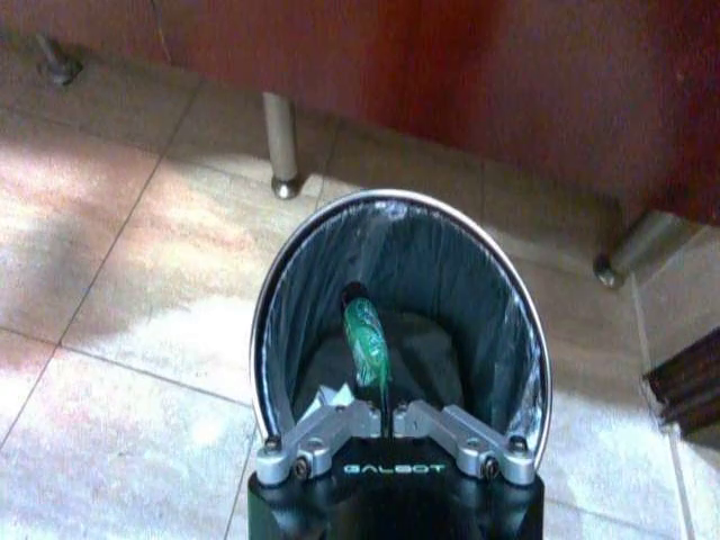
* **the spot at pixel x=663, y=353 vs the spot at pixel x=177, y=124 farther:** The spot at pixel x=177, y=124
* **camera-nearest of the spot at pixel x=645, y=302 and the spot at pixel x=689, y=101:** The spot at pixel x=689, y=101
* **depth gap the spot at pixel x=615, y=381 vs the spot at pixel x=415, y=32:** 164 millimeters
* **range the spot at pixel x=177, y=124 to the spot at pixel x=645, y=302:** 934 millimeters
